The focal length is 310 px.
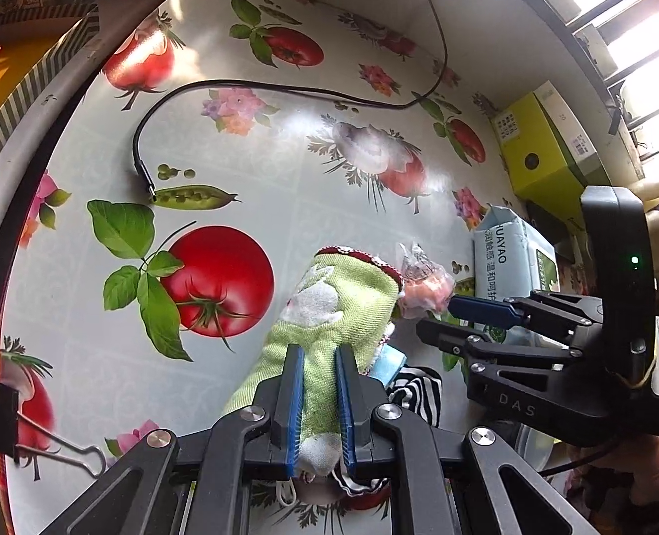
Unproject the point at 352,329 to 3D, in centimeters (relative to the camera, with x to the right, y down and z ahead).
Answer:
(1.0, 2.7, 13.3)

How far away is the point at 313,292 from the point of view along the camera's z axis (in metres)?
0.147

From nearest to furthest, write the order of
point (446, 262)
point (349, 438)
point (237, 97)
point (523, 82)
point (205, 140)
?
point (349, 438) → point (205, 140) → point (237, 97) → point (446, 262) → point (523, 82)

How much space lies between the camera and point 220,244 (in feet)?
0.590

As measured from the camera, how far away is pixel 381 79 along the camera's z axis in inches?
12.04

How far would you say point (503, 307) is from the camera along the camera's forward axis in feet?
0.614

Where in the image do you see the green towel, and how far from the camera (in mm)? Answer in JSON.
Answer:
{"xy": [332, 310], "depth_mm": 138}

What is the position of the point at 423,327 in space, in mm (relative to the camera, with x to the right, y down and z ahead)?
(64, 40, 200)

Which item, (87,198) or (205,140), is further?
(205,140)

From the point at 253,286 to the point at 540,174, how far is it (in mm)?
397

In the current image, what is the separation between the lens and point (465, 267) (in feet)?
0.900

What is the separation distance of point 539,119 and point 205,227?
45.4cm

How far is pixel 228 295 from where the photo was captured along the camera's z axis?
0.175 meters

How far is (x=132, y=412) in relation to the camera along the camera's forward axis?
0.131 metres

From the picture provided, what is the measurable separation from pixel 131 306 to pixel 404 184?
23.7 centimetres

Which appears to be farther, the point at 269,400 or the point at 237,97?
the point at 237,97

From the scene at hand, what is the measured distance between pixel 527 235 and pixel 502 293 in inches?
2.48

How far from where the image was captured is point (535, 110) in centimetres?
33.1
